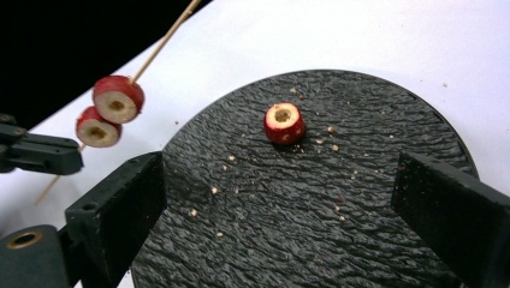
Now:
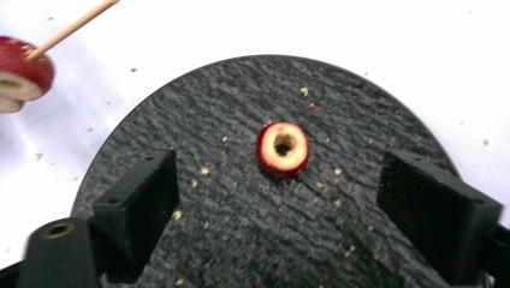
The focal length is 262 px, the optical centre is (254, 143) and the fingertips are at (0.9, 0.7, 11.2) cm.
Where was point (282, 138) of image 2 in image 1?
[280, 112]
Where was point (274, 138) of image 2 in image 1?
[274, 112]
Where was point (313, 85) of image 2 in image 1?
[299, 85]
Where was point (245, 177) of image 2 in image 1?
[261, 151]
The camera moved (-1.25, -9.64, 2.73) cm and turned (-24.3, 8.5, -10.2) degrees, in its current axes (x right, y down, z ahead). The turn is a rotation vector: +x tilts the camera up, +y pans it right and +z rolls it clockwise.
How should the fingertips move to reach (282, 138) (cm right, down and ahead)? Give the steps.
Match in image 1: (280, 112)
Lens distortion: small
Without the rotation = (280, 112) rotated by (24.3, -8.5, 10.2) degrees = (258, -11)
Parallax in y = -11 − 138 = -149 px
Pixels from centre = -11 − 143 = -154 px
Depth = (focal length × move down − pixels from centre × move ahead) ÷ parallax = (262 × (-9.64) − (-154) × 2.73) ÷ (-149) = (-2525.68 − (-420.42)) ÷ (-149) = -2105.26 ÷ (-149) = 14.1 cm
Right of the camera = (x − centre x) × depth ÷ focal length = (282 − 254) × 14.1 ÷ 262 = 1.5 cm
Down from the camera = (y − centre y) × depth ÷ focal length = (138 − 143) × 14.1 ÷ 262 = -0.3 cm
Offset = (right, down, depth) − fingertips = (1.5, -0.3, 14.1) − (0.9, 0.7, 11.2) = (0.6, -1.0, 2.9) cm
Between the fingers? no
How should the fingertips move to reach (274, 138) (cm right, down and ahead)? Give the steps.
Match in image 1: (274, 112)
Lens distortion: small
Without the rotation = (274, 112) rotated by (24.3, -8.5, 10.2) degrees = (252, -13)
Parallax in y = -13 − 138 = -151 px
Pixels from centre = -13 − 143 = -156 px
Depth = (focal length × move down − pixels from centre × move ahead) ÷ parallax = (262 × (-9.64) − (-156) × 2.73) ÷ (-151) = (-2525.68 − (-425.88)) ÷ (-151) = -2099.8 ÷ (-151) = 13.9 cm
Right of the camera = (x − centre x) × depth ÷ focal length = (274 − 254) × 13.9 ÷ 262 = 1.1 cm
Down from the camera = (y − centre y) × depth ÷ focal length = (138 − 143) × 13.9 ÷ 262 = -0.3 cm
Offset = (right, down, depth) − fingertips = (1.1, -0.3, 13.9) − (0.9, 0.7, 11.2) = (0.2, -1.0, 2.7) cm
Between the fingers? no
